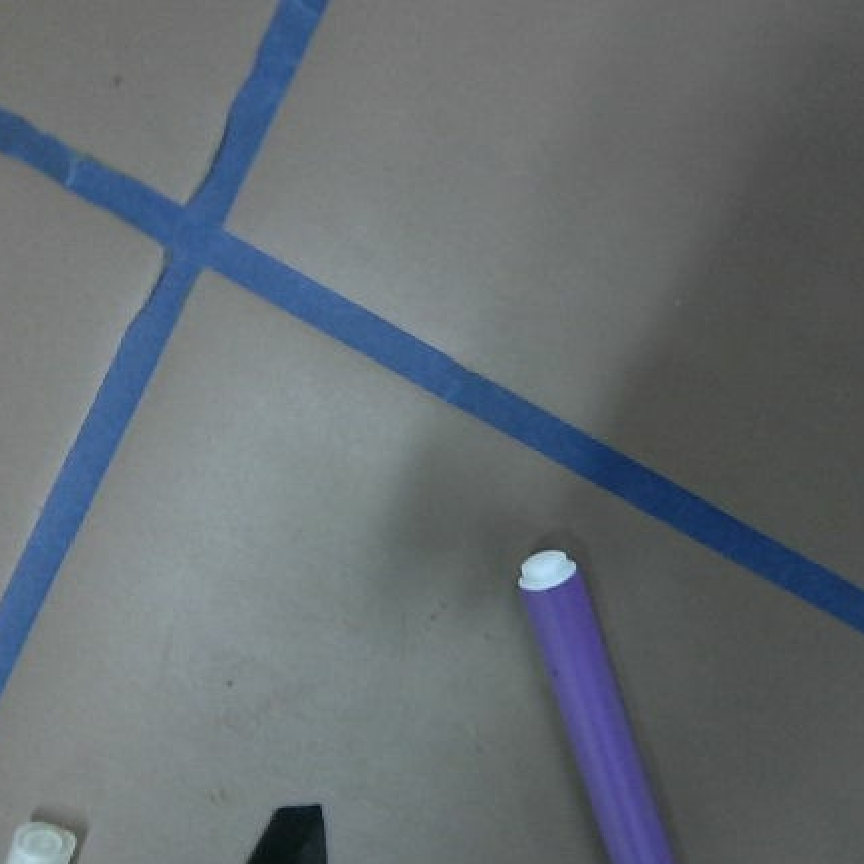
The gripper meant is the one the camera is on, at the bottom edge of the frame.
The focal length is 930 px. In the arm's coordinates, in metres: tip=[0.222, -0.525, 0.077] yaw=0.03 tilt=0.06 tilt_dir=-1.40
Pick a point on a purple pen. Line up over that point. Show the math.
Purple pen: at (552, 585)
Spot straight below the gripper: (582, 665)
Gap right in the image ≈ -0.007 m
Gap up in the image ≈ 0.021 m
Image right, in the arm's axes = (cos(yaw), sin(yaw)) = (cos(0.03), sin(0.03)) = (1.000, 0.030)
Image up, in the arm's axes = (-sin(yaw), cos(yaw)) = (-0.030, 1.000)
Move = gap right × image right + gap up × image up = -0.007 × (1.000, 0.030) + 0.021 × (-0.030, 1.000) = (-0.008, 0.021) m
New position = tip + move = (0.222, -0.525) + (-0.008, 0.021) = (0.214, -0.504) m
Length of the move = √((-0.008)² + 0.021²) = 0.022 m
Lined up to begin with (within 0.02 m)? 0.022 ≥ 0.02, so no
